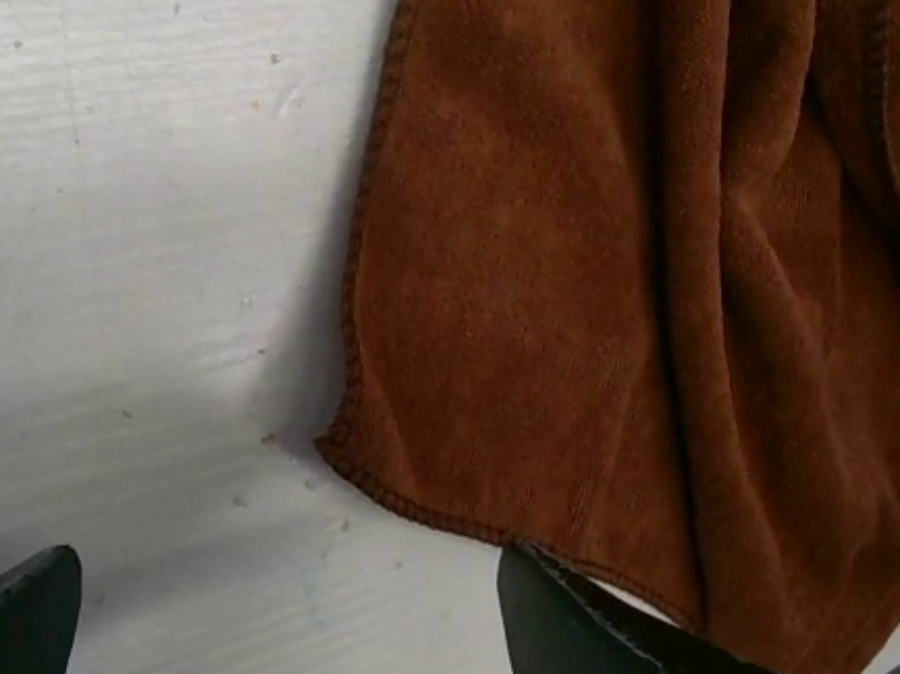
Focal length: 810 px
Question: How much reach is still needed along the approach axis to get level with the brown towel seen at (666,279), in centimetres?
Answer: 9.4

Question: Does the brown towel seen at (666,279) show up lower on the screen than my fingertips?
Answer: no

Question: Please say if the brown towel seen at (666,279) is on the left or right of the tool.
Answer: right

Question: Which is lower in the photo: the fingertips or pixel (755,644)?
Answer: pixel (755,644)

